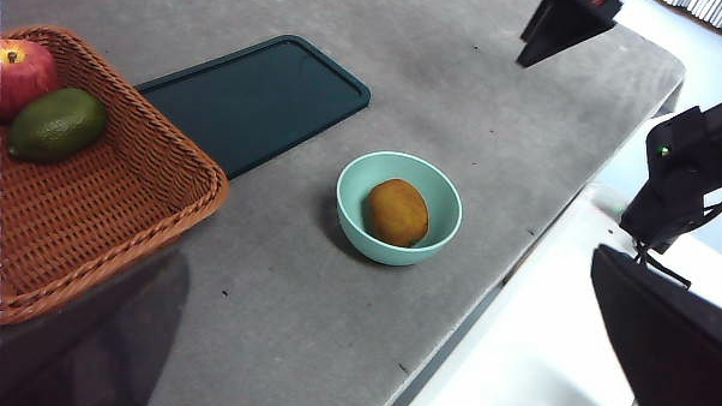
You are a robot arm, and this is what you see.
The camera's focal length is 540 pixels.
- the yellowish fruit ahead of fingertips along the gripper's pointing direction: 34 centimetres
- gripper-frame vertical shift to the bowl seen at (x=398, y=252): down: 19 centimetres
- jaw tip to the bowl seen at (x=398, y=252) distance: 36 centimetres
